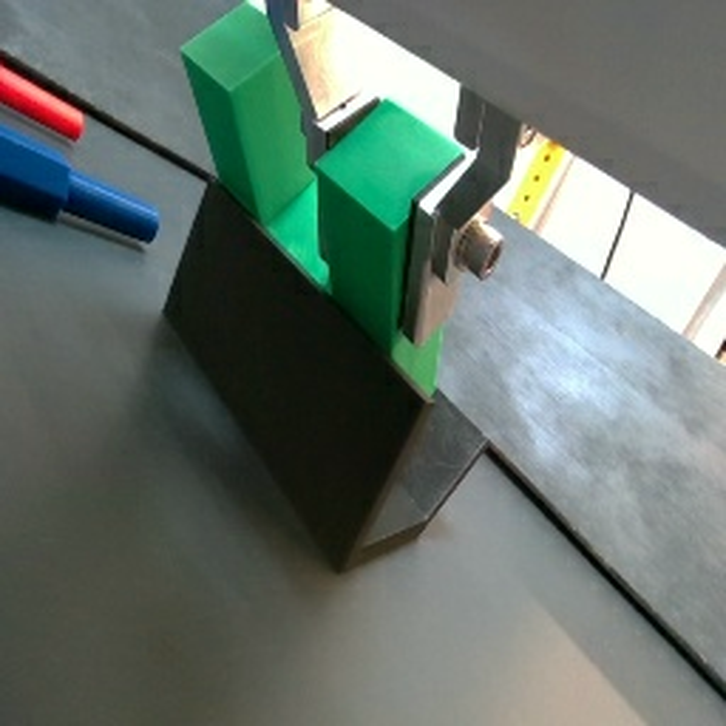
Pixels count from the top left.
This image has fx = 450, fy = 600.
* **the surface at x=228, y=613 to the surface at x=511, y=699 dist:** 10 centimeters
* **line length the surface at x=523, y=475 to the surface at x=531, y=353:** 9 centimeters
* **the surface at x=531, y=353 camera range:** 38 centimeters
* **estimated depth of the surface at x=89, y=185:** 20 centimeters
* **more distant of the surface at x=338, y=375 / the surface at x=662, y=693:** The surface at x=662, y=693
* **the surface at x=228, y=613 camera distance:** 10 centimeters
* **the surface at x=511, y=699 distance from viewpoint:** 14 centimeters
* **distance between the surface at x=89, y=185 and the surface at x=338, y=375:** 15 centimeters
